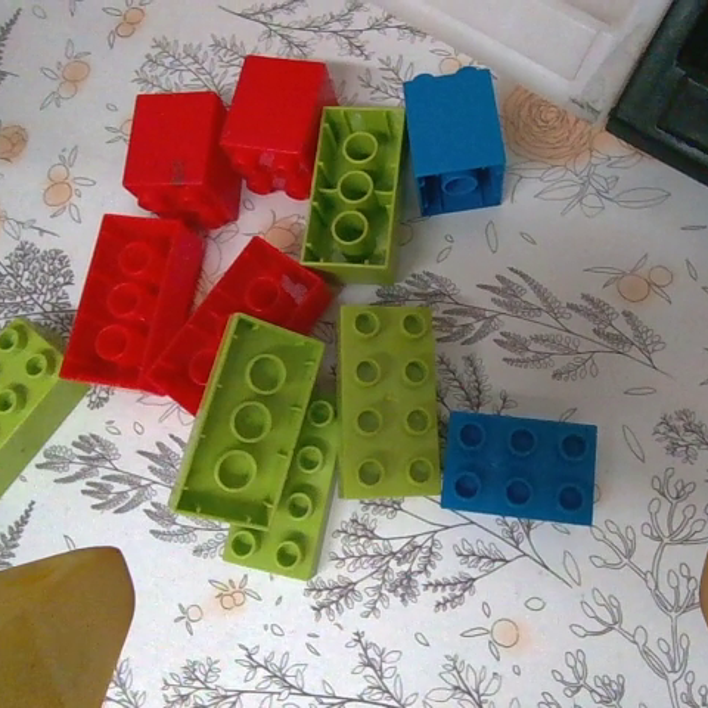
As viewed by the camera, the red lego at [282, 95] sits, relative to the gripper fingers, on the left.
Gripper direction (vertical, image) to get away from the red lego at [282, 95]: down.
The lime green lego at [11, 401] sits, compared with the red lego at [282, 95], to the left in the photo.
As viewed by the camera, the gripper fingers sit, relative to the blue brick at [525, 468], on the left.
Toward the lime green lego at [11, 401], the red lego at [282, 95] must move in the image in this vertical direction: down.
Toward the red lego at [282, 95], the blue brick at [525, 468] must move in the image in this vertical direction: up.
